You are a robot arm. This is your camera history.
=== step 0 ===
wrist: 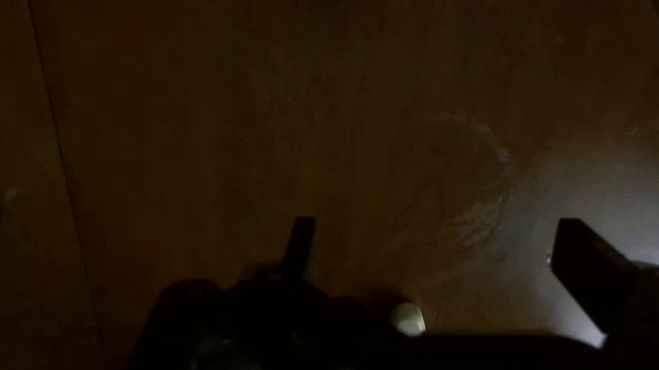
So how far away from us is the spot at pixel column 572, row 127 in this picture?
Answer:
34.0 centimeters
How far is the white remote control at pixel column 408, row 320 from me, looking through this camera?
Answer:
41.6 centimeters
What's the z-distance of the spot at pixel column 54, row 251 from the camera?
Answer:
39.6 centimeters
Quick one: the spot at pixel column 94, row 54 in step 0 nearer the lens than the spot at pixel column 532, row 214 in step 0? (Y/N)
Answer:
Y
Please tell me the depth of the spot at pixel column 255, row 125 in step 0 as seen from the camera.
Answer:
34.0 centimeters
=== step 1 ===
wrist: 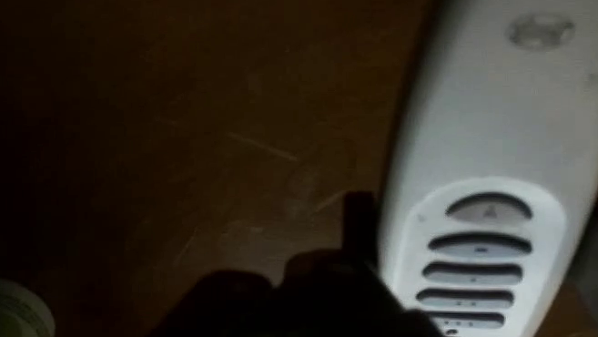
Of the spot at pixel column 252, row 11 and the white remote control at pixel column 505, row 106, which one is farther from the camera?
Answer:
the spot at pixel column 252, row 11
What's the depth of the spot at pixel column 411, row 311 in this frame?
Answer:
10.4 centimeters
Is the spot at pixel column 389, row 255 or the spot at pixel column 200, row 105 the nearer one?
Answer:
the spot at pixel column 389, row 255
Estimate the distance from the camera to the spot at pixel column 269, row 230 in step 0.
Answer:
38.5 centimeters
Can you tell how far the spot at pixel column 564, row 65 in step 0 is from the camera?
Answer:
31.6 centimeters
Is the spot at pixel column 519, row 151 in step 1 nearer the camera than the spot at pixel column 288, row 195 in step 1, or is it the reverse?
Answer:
the spot at pixel column 519, row 151 in step 1
